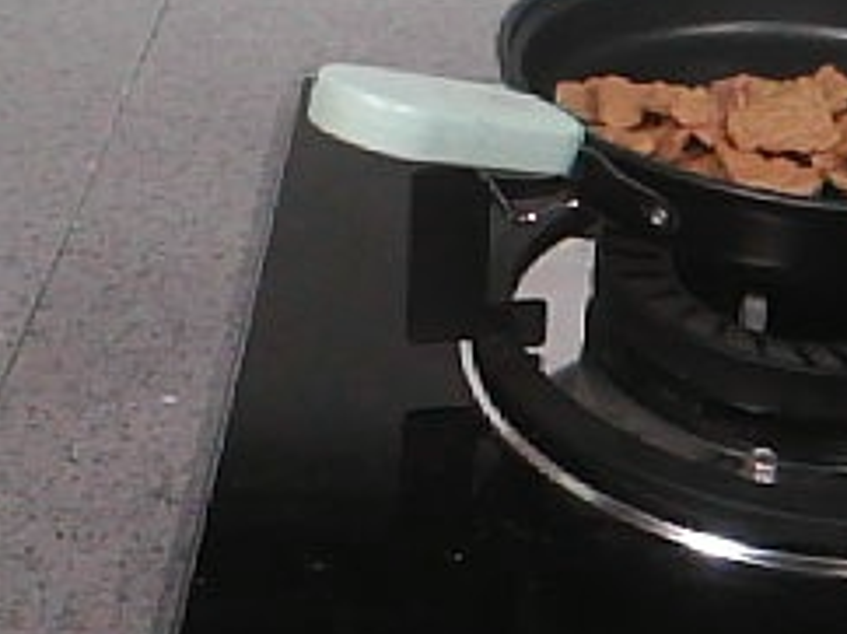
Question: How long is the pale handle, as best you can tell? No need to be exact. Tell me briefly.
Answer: 0.06 metres end to end.

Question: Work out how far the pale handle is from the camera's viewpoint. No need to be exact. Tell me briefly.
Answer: Depth: 0.33 metres.

